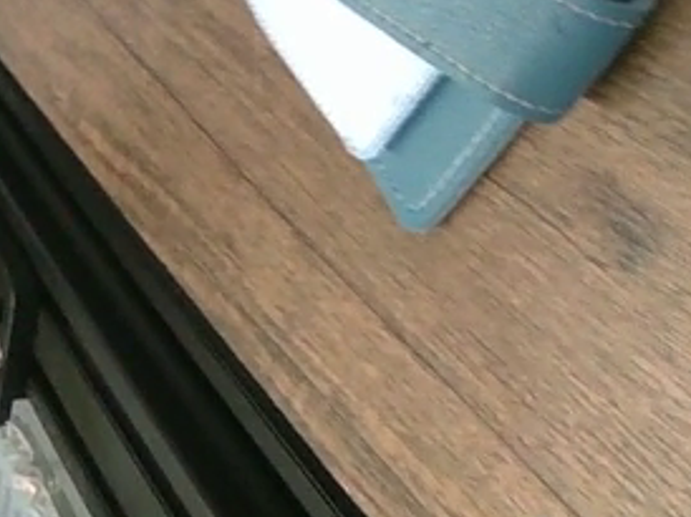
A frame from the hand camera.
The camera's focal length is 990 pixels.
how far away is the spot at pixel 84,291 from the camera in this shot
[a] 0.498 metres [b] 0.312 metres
[b] 0.312 metres

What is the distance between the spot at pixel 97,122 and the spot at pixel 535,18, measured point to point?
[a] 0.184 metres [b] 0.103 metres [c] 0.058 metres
[a] 0.184 metres

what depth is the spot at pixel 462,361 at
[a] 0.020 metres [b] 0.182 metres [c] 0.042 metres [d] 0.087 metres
[b] 0.182 metres

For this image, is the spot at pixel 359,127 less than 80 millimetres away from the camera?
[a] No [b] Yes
[a] No

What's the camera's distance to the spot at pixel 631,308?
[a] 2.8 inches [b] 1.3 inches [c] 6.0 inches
[c] 6.0 inches

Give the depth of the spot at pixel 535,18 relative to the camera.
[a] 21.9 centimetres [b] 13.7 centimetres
[b] 13.7 centimetres

